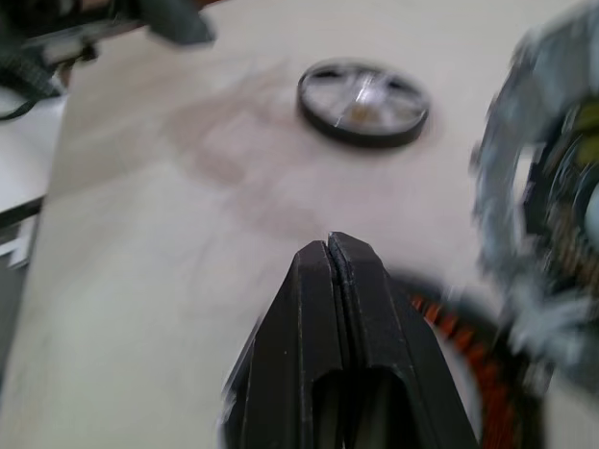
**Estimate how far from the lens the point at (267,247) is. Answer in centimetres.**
20.1 cm

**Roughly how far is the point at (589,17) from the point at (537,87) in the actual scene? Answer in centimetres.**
1.7 cm

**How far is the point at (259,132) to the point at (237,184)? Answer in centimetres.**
5.3 cm

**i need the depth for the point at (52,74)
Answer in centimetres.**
16.6 cm

